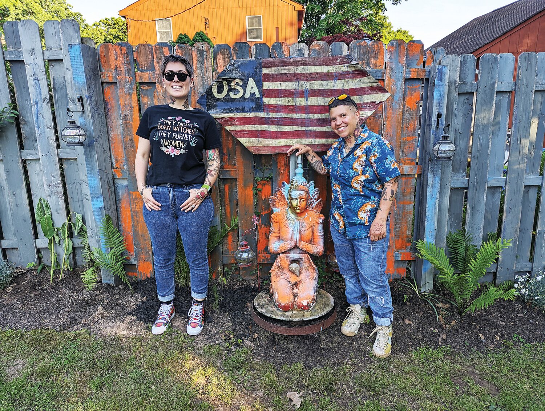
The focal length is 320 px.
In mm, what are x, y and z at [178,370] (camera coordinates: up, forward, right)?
(-1316, 2572, -753)

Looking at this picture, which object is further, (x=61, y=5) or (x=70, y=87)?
(x=61, y=5)

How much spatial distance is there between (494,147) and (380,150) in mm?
1680

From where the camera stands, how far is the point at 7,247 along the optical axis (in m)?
3.88

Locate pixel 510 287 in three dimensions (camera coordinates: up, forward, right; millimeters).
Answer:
(-897, 3535, 2624)

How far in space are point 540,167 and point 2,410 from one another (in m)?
5.29

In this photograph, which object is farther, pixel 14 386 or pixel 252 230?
pixel 252 230

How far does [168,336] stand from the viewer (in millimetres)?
2961

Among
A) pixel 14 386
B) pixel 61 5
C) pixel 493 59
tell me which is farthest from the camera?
pixel 61 5

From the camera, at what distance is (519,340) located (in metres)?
2.84

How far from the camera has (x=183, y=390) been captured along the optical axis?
237cm

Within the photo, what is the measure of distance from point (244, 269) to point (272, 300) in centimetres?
77

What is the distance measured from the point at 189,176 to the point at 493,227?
3.24 meters

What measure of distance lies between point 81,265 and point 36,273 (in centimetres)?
51

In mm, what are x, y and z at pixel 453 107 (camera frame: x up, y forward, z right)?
(976, 3205, 1809)

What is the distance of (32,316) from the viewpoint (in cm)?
325

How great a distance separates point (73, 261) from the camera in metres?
3.97

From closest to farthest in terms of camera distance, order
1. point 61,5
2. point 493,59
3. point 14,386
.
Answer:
point 14,386
point 493,59
point 61,5

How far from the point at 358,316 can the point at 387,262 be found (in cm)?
78

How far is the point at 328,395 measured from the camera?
2336 mm

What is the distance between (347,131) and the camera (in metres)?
2.56

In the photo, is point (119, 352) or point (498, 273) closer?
point (119, 352)

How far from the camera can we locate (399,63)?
311cm
